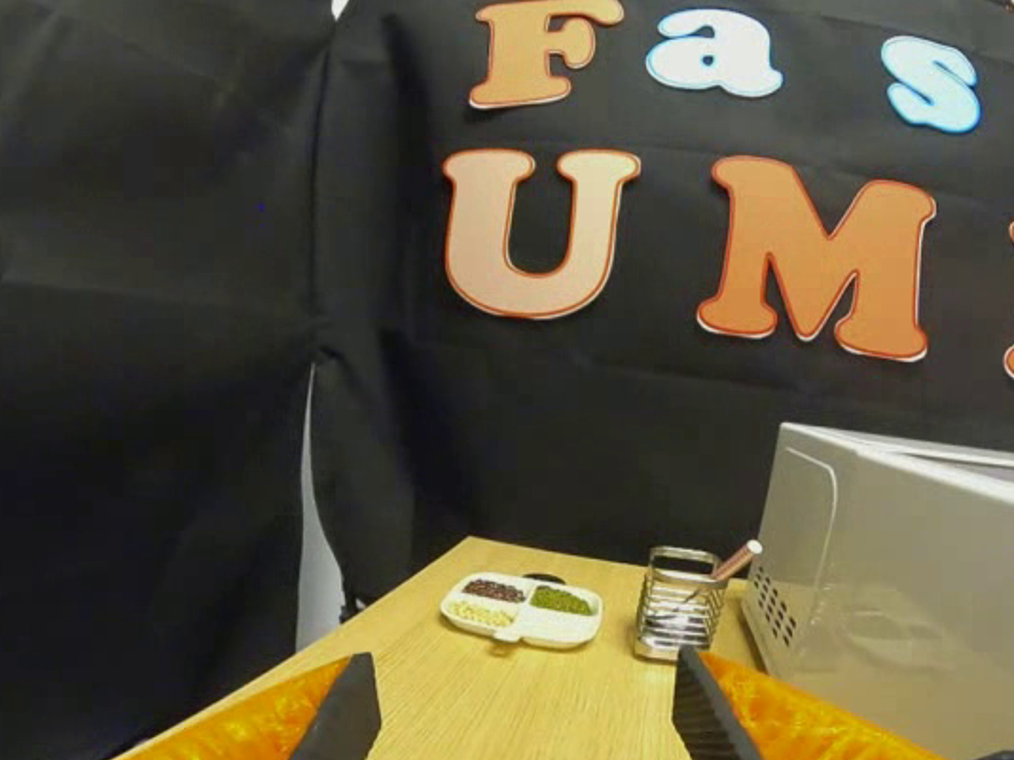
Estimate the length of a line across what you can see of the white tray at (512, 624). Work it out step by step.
Actual size: about 15.7 cm
Opposite edges: (443, 598), (599, 623)
Size in pixels = sqrt((599 - 443)^2 + (623 - 598)^2) = 158 px
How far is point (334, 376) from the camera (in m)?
0.987
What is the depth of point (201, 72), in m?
0.646
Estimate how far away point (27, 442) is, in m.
0.484
